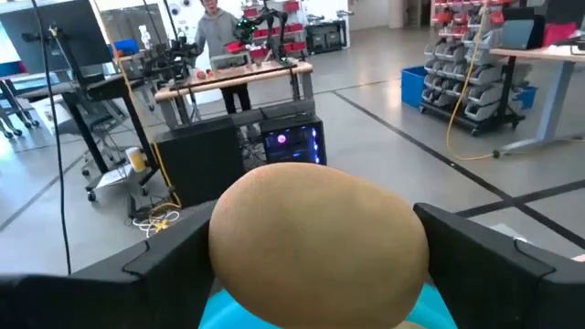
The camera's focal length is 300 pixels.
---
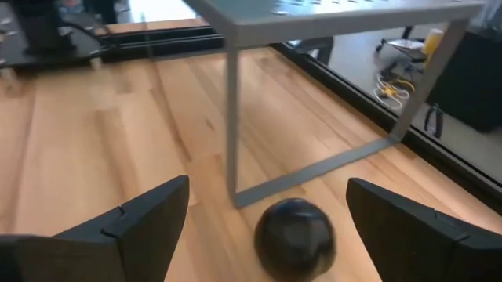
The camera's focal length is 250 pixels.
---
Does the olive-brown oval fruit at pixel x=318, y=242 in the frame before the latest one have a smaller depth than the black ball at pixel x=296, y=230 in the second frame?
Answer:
Yes.
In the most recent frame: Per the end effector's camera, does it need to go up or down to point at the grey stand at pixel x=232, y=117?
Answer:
Up.
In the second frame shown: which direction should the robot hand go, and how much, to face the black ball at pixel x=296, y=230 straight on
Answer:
2.0 cm to the right, 5.4 cm down.
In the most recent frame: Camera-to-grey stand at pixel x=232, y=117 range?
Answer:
Roughly 16.2 cm.
